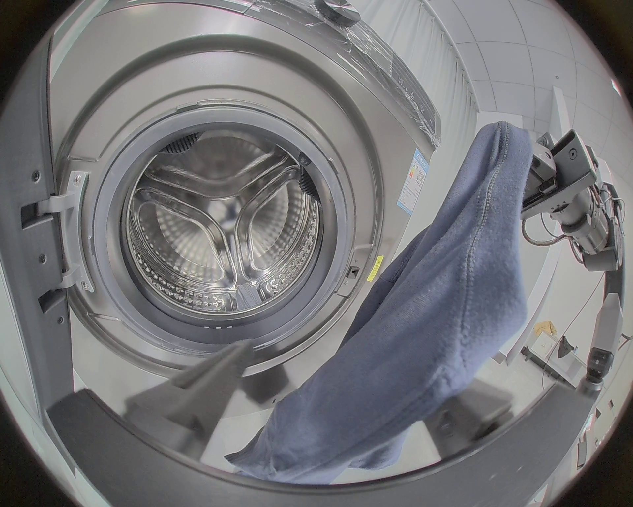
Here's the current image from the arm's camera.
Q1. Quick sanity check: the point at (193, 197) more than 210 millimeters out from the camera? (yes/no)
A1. Yes

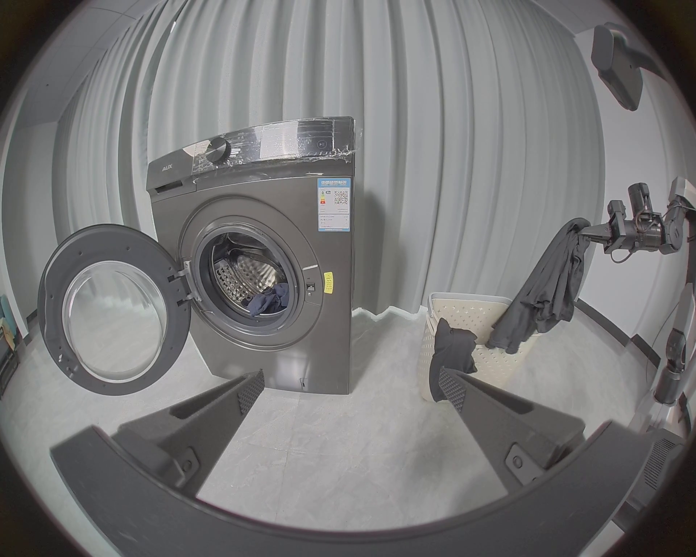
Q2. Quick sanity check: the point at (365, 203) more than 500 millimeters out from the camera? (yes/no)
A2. Yes

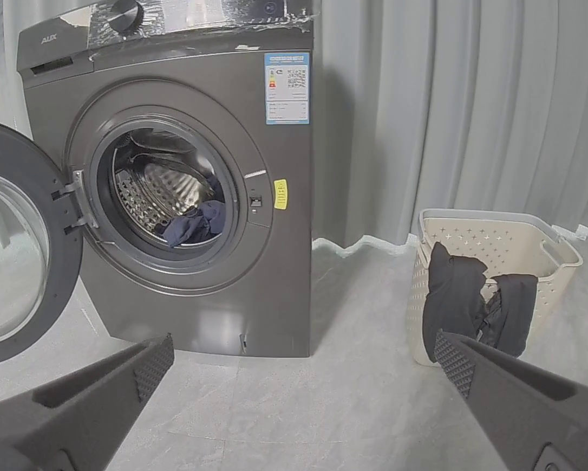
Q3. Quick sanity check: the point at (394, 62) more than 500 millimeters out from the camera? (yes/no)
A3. Yes

